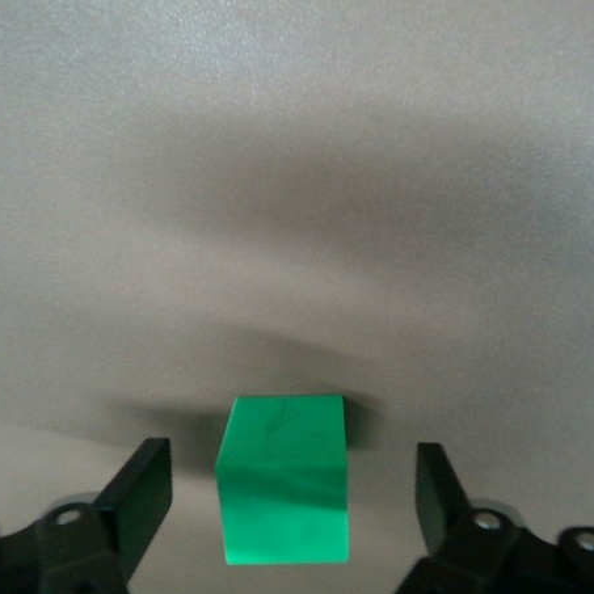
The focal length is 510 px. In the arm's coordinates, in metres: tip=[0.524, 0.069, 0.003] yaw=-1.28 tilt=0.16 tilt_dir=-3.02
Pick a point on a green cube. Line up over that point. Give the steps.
Green cube: at (283, 476)
Where the gripper would land: (293, 480)
Gap right in the picture ≈ 0.002 m
Gap up in the picture ≈ 0.023 m
Picture right, in the arm's axes = (cos(yaw), sin(yaw)) = (cos(-1.28), sin(-1.28)) = (0.287, -0.958)
Picture up, in the arm's axes = (-sin(yaw), cos(yaw)) = (0.958, 0.287)
Move = gap right × picture right + gap up × picture up = 0.002 × (0.287, -0.958) + 0.023 × (0.958, 0.287) = (0.023, 0.005) m
New position = tip + move = (0.524, 0.069) + (0.023, 0.005) = (0.547, 0.074) m
Distance to move = √(0.023² + 0.005²) = 0.024 m
Lined up to begin with (within 0.02 m)? 0.024 ≥ 0.02, so no
